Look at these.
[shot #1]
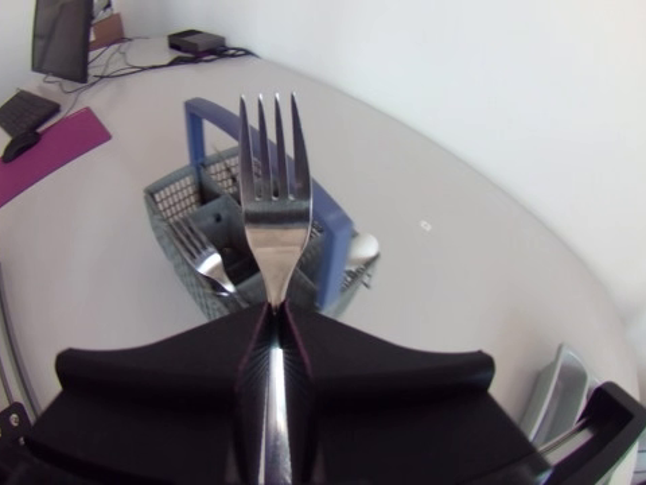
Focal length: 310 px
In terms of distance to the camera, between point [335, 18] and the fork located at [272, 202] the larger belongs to point [335, 18].
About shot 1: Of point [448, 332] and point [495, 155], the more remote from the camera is point [495, 155].
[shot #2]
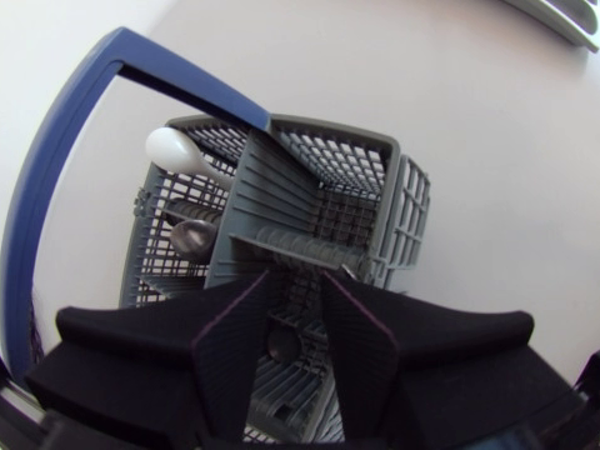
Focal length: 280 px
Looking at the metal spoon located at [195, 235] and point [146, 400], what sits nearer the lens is point [146, 400].
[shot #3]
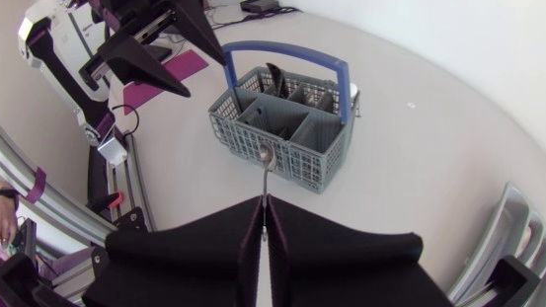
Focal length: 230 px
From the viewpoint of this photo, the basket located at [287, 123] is 0.390 m away.
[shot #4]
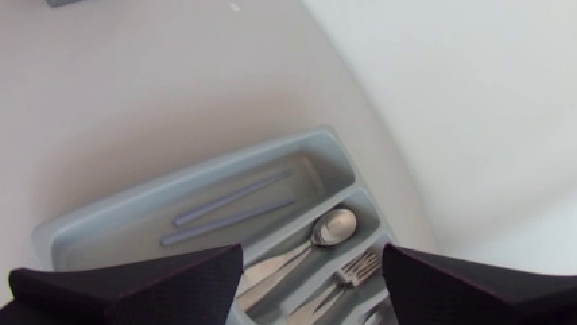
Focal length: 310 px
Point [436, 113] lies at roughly 0.593 m from the camera.
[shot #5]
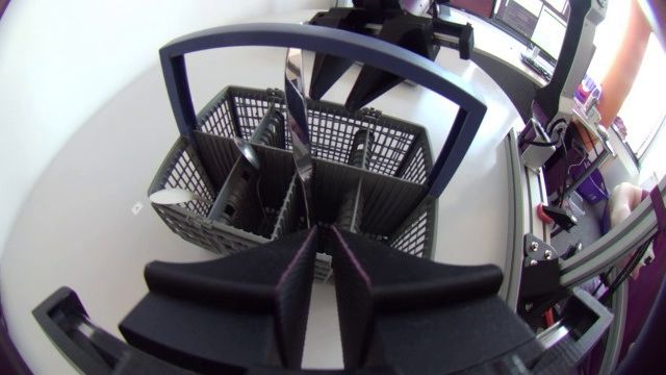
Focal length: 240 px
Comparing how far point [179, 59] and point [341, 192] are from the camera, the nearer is point [179, 59].
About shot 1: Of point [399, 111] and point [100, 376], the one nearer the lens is point [100, 376].
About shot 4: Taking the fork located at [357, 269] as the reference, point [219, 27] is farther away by 0.077 m.
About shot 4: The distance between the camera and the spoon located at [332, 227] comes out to 0.368 m.
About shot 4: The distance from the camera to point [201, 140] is 0.331 m.
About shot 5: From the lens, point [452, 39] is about 0.137 m away.
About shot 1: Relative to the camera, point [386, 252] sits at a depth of 0.448 m.
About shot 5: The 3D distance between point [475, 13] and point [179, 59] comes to 1.657 m.
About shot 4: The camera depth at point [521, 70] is 0.455 m.
